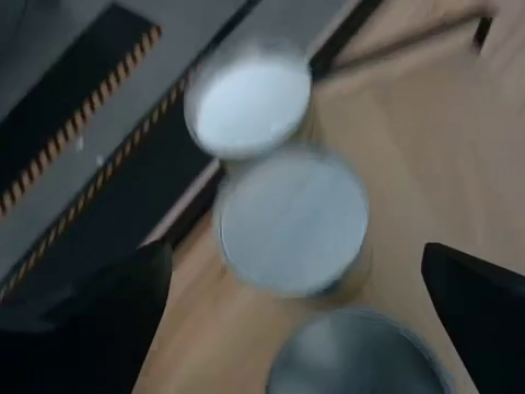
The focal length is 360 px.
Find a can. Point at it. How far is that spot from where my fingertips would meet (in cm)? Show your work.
Where the fingertips would meet: at (306, 262), depth ≈ 11.0 cm
Can: at (291, 203), depth ≈ 14.9 cm
Forward = object depth - fingertip depth = 14.9 - 11.0 = 3.9 cm
Right of the fingertips ≈ -0.3 cm
Down from the fingertips ≈ -1.8 cm
Distance = √(forward² + right² + down²) = √(3.9² + (-0.3)² + (-1.8)²) = 4.3 cm
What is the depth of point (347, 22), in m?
0.457
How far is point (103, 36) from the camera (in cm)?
187.0
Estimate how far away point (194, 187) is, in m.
0.447
